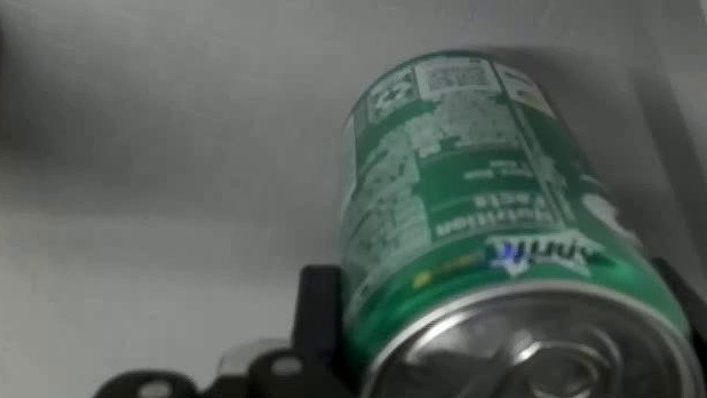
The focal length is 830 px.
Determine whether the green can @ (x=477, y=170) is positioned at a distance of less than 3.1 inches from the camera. No
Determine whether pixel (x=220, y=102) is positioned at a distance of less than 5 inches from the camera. No
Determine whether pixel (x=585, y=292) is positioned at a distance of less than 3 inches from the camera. No
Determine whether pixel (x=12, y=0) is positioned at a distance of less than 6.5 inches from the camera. No
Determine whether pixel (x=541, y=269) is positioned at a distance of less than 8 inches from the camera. Yes
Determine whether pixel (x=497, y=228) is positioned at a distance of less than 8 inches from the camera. Yes
